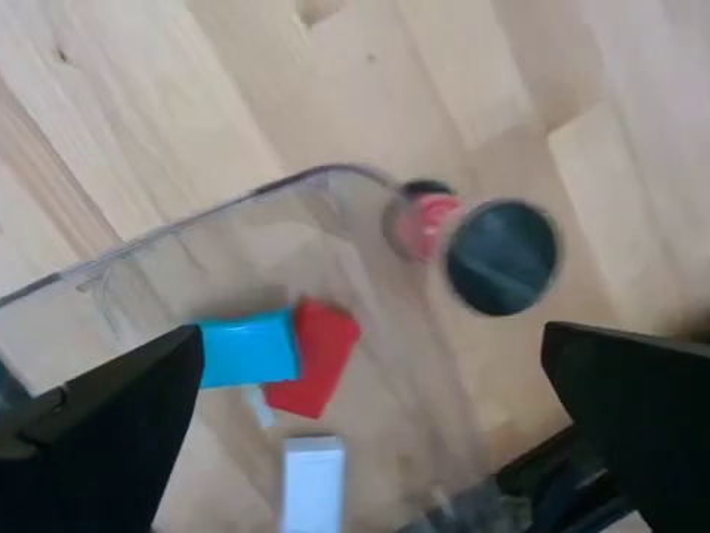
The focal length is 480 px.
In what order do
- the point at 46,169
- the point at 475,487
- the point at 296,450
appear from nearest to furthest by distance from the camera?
the point at 46,169 < the point at 296,450 < the point at 475,487

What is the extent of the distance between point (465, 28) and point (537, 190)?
10.1 centimetres

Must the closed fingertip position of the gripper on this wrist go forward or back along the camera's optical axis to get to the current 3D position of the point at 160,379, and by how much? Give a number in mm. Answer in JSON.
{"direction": "back", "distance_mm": 24}

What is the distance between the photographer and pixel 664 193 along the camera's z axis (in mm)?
308

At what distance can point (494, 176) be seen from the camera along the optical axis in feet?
0.930

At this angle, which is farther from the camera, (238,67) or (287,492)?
(287,492)

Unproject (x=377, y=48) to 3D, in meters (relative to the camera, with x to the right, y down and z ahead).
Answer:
(0.012, -0.115, 0.254)

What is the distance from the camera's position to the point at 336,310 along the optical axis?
283mm

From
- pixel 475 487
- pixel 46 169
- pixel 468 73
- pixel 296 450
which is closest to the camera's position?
pixel 46 169

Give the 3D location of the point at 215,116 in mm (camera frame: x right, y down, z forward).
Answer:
(-72, -77, 246)

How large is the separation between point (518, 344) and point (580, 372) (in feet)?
0.745

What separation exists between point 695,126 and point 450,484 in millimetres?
276

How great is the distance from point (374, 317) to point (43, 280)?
0.184 m

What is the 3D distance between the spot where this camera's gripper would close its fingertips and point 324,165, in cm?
17.1

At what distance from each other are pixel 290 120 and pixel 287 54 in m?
0.033

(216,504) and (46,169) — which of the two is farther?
(216,504)

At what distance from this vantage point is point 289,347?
24.7 cm

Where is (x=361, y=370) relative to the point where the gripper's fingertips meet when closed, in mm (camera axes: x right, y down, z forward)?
(-2, 45, 187)

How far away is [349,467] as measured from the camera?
0.311 metres

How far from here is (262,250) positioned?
0.874 ft

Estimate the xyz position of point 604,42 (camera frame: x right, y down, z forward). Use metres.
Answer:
(0.141, -0.127, 0.277)

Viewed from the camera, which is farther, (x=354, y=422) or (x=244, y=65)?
(x=354, y=422)

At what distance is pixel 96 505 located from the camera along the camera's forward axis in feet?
0.217

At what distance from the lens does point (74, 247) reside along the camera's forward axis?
0.247 meters

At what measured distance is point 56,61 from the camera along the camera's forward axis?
0.225 metres

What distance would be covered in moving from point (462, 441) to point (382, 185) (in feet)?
0.587

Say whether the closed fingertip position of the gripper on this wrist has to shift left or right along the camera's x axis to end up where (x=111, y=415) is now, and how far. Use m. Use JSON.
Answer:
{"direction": "left", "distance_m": 0.042}
